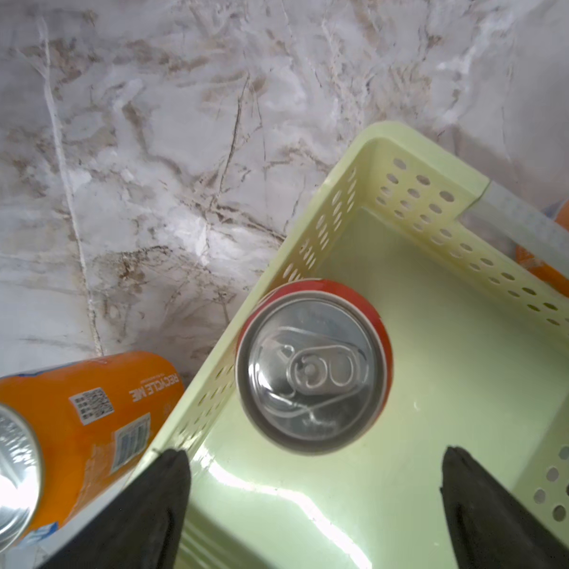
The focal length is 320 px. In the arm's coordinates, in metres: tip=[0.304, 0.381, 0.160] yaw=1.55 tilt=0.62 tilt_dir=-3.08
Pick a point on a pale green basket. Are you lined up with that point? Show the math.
Pale green basket: at (508, 375)
Spot straight below the gripper: (320, 446)
Gap right in the image ~ 0.126 m
Gap up in the image ~ 0.012 m
Image right, in the arm's axes = (cos(yaw), sin(yaw)) = (cos(1.55), sin(1.55)) = (0.021, 1.000)
Image up, in the arm's axes = (-sin(yaw), cos(yaw)) = (-1.000, 0.021)
Move = gap right * image right + gap up * image up = 0.126 * (0.021, 1.000) + 0.012 * (-1.000, 0.021) = (-0.009, 0.126) m
New position = tip + move = (0.304, 0.381) + (-0.009, 0.126) = (0.295, 0.507) m
Length of the move = sqrt((-0.009)**2 + 0.126**2) = 0.126 m
Lined up (within 0.02 m)? 0.126 >= 0.02, so no
